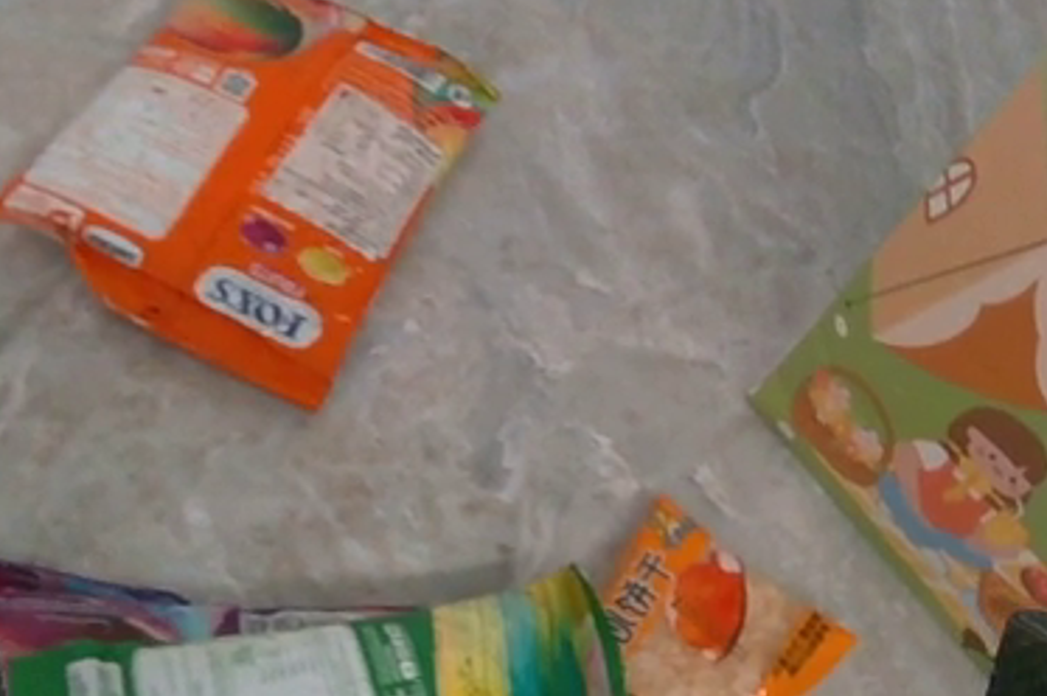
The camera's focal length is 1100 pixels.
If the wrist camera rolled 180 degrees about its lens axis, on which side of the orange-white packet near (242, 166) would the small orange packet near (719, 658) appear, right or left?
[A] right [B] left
B
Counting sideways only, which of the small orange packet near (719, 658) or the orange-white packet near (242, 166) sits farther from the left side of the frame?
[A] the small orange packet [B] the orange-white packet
A
